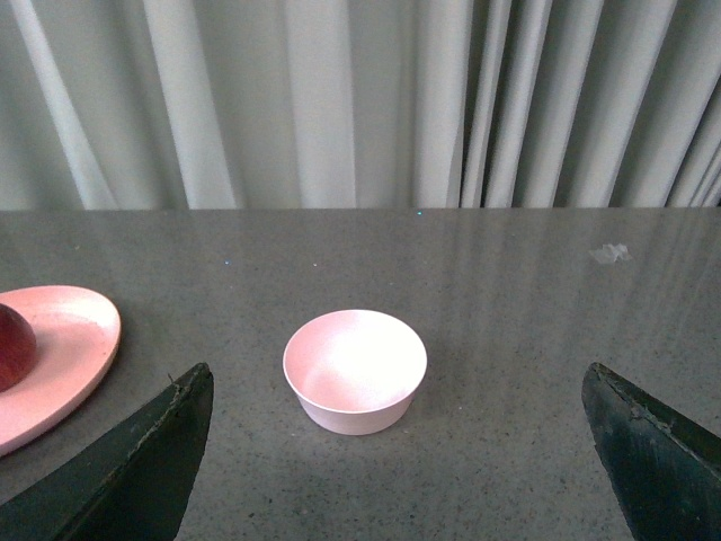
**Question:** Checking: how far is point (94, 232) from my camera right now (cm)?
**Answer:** Looks like 67.0 centimeters.

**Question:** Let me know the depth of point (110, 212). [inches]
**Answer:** The depth is 29.0 inches.

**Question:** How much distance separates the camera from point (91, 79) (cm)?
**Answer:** Maybe 62.1 centimeters.

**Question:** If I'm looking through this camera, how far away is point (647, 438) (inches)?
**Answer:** I'd estimate 3.1 inches.

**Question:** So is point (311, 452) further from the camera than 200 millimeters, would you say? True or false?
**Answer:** True.

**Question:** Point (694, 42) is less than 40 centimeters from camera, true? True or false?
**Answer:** False.

